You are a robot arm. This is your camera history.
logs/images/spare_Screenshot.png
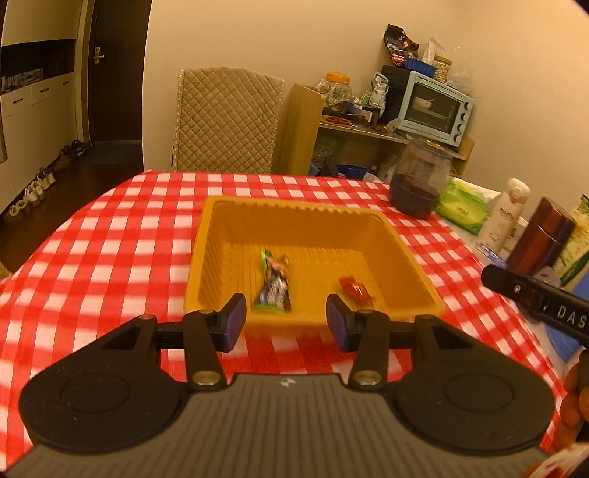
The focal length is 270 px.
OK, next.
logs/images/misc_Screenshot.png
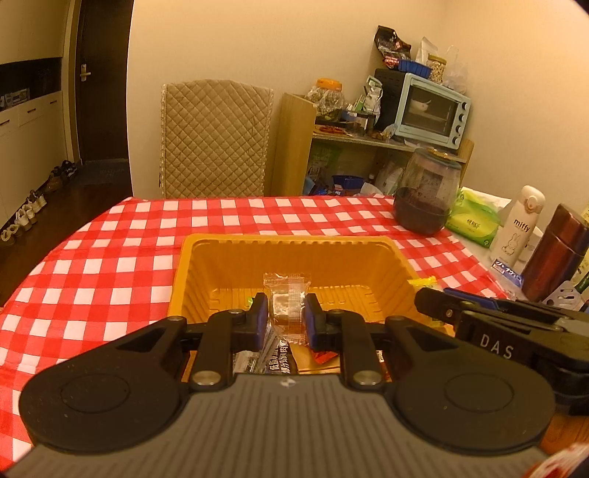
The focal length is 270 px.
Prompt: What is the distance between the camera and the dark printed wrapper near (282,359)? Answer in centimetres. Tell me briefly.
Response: I'd estimate 24.3 cm.

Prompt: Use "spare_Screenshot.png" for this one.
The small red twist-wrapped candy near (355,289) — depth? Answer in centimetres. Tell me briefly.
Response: It's roughly 34.1 cm from the lens.

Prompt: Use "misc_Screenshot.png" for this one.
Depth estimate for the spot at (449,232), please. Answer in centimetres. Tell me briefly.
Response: It's roughly 54.7 cm from the lens.

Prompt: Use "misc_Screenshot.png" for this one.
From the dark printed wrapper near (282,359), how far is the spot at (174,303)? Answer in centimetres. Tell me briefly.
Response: The distance is about 11.3 cm.

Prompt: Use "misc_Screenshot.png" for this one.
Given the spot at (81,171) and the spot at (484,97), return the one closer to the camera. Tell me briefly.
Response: Should be the spot at (484,97).

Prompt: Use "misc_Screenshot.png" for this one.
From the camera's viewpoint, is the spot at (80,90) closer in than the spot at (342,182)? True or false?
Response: False.

